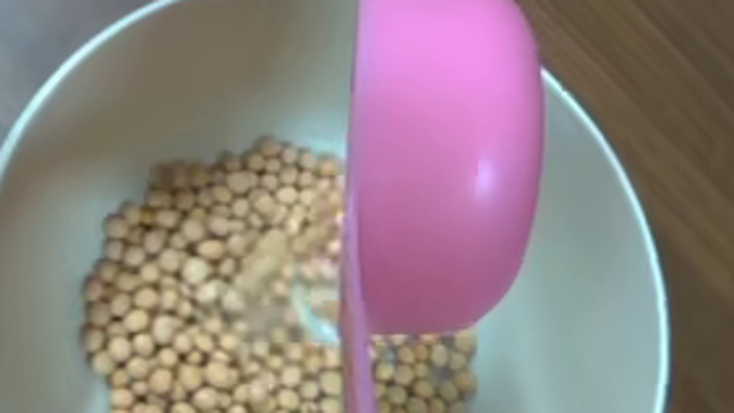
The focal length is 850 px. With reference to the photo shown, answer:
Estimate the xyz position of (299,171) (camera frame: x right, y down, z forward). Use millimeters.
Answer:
(-21, -11, 265)

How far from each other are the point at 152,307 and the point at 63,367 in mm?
29

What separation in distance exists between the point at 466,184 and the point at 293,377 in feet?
0.449

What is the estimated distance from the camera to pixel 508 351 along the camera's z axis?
26.2 centimetres

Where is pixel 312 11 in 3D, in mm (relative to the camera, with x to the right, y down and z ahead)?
(-15, -52, 229)

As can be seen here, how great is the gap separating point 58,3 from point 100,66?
0.128 metres

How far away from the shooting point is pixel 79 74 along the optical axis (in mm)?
196

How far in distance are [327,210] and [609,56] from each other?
0.597ft

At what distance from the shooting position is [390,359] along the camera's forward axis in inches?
10.04

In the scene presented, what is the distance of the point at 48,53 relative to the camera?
0.305 meters

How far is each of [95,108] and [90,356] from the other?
0.067m

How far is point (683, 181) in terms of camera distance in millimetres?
367

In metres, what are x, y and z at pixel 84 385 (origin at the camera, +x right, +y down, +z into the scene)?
(-0.075, 0.048, 0.225)

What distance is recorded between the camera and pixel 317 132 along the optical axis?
0.876ft

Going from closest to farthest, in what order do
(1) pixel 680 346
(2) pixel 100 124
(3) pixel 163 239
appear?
(2) pixel 100 124 → (3) pixel 163 239 → (1) pixel 680 346

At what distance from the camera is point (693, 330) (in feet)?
1.122

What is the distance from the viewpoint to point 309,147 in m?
0.268

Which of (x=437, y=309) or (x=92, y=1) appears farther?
(x=92, y=1)

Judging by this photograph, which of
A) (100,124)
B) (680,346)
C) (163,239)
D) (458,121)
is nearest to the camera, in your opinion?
(458,121)

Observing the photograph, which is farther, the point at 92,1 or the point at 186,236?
the point at 92,1

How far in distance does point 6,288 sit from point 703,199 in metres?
0.290

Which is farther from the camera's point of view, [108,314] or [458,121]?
[108,314]

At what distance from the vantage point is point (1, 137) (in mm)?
289
